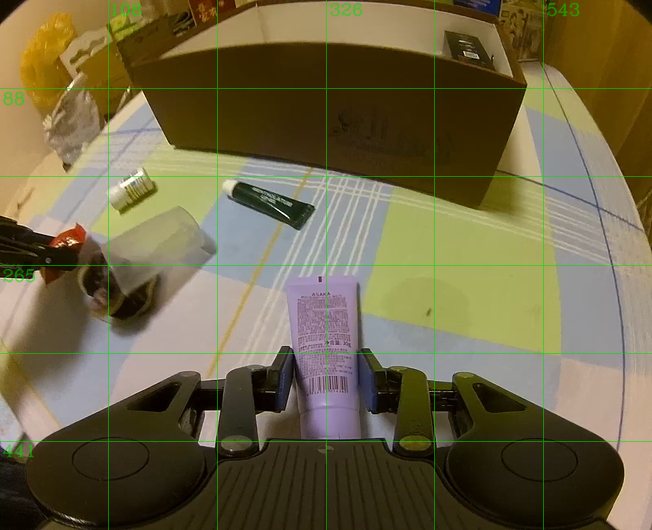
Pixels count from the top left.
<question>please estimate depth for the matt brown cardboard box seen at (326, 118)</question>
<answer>The camera is 207 millimetres from the matt brown cardboard box seen at (326, 118).</answer>
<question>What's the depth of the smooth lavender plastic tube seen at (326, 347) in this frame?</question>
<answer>139 millimetres or so.</answer>
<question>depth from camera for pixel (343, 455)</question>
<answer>It's roughly 54 millimetres from the lens.</answer>
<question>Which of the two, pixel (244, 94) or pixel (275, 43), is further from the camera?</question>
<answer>Pixel (244, 94) lies farther out.</answer>
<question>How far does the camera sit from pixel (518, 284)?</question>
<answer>About 188 millimetres from the camera.</answer>
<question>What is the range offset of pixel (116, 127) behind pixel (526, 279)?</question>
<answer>Around 179 millimetres deeper.</answer>
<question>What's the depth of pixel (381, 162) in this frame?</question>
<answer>226 millimetres from the camera.</answer>
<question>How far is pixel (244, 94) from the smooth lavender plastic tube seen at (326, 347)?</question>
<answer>roughly 204 millimetres</answer>
